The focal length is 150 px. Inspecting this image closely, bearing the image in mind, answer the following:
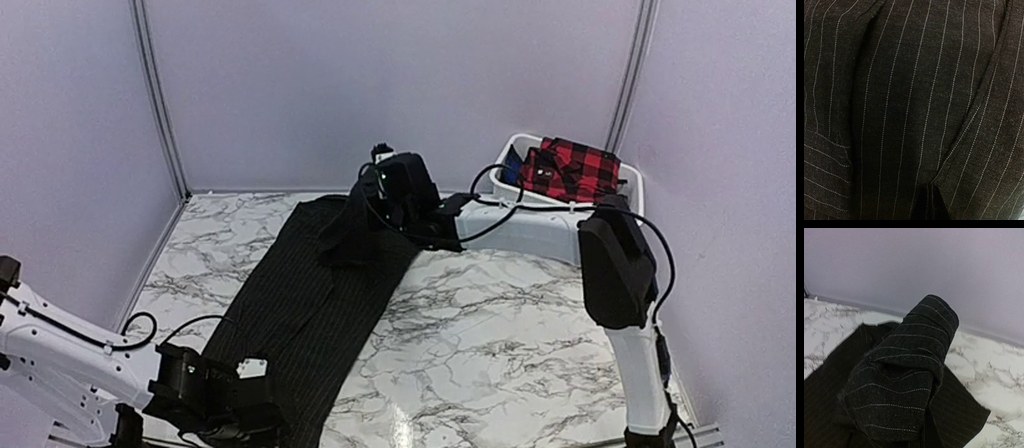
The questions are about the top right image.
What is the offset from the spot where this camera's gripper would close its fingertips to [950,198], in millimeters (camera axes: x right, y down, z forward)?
(16, 10, 8)

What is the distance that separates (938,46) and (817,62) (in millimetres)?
76

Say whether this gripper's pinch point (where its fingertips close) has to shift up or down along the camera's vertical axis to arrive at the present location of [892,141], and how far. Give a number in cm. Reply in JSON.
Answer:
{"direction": "up", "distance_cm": 3.5}

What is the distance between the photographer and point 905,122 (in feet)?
0.315

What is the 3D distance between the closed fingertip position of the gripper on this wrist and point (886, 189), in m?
0.033

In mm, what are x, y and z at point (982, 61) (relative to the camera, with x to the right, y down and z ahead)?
(47, -34, 95)

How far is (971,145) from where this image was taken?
0.098 m

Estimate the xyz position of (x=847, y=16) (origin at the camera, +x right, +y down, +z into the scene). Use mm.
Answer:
(-42, -56, 76)

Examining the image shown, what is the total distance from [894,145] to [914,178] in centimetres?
2.7

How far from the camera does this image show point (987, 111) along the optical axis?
0.316 ft

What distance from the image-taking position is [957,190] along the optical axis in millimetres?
99

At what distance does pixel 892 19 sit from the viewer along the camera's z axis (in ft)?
0.292

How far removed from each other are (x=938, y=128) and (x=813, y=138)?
0.082 metres

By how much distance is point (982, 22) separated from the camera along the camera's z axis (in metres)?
0.091

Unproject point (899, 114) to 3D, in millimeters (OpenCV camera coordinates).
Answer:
(-9, 3, 95)

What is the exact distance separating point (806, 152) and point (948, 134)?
0.096 metres

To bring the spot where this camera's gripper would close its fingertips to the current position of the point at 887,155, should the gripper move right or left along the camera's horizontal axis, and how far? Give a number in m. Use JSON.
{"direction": "left", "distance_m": 0.028}

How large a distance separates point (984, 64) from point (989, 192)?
93 millimetres

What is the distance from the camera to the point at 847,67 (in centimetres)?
8.6

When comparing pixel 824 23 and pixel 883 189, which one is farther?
pixel 883 189

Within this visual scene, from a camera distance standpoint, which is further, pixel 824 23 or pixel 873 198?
pixel 873 198

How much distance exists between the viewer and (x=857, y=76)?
9.3 cm

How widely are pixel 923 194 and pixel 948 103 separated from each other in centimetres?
5.7

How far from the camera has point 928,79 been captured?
0.094 meters

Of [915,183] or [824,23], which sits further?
[915,183]
